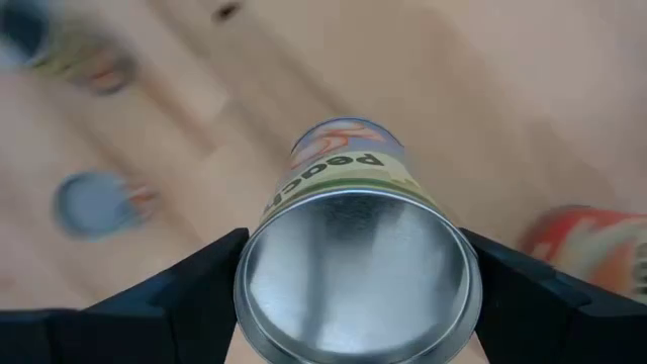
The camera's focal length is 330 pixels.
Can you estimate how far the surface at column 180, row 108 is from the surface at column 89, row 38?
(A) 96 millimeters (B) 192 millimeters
(A)
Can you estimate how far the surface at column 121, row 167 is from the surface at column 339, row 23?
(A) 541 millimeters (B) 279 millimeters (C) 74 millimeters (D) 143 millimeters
(B)
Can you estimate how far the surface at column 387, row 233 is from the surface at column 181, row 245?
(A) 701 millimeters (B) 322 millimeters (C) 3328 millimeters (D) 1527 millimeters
(B)
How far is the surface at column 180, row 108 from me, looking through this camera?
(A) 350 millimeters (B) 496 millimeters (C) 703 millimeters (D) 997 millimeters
(A)
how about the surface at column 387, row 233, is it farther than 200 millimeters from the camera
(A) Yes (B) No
(B)
